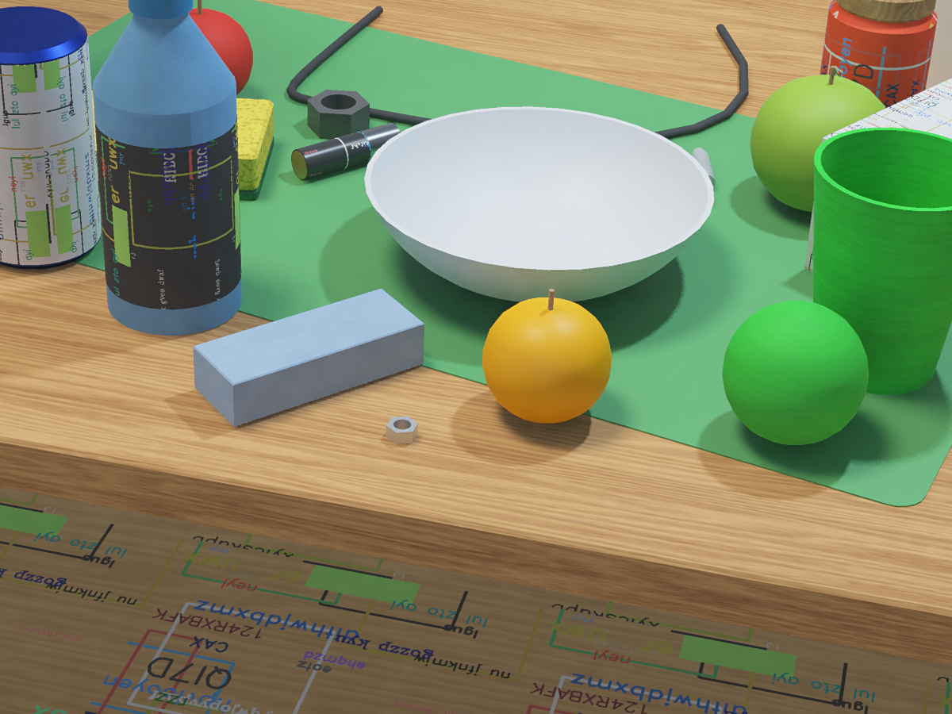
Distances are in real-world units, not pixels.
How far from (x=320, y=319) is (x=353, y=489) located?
0.109 m

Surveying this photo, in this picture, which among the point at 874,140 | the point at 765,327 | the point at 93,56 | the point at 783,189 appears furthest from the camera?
the point at 93,56

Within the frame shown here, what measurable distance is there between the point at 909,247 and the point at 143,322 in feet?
1.220

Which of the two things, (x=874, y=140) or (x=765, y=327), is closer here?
(x=765, y=327)

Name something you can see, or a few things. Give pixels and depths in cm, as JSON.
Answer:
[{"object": "ball", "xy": [795, 373], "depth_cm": 90.7}, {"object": "battery", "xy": [340, 151], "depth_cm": 115.4}]

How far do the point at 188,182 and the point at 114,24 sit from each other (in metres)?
0.398

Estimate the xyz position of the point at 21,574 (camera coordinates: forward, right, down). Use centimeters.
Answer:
(181.9, -40.6, 19.5)

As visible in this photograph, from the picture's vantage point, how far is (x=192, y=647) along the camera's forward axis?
5.725 feet

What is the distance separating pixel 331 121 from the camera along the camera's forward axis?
3.912 feet

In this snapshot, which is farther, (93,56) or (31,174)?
(93,56)

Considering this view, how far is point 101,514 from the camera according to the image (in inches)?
74.74

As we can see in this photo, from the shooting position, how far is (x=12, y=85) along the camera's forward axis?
99.8cm

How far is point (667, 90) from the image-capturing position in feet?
4.190

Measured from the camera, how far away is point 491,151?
113.2 centimetres

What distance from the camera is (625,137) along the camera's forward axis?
112.3 cm

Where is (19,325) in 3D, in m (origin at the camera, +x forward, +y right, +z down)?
(1.013, -0.227, -0.016)

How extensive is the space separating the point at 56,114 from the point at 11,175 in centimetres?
4.0

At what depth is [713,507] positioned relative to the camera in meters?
0.907
